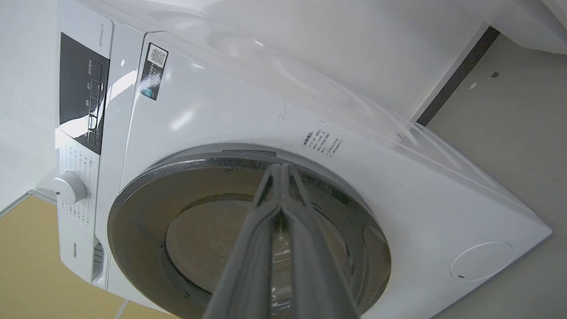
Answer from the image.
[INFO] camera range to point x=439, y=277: 447 millimeters
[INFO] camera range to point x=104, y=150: 352 millimeters
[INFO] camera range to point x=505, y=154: 541 millimeters
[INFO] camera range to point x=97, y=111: 324 millimeters
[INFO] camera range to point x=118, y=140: 338 millimeters
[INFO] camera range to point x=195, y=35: 359 millimeters
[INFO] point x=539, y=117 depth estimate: 499 millimeters
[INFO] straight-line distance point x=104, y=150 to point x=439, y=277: 634 millimeters
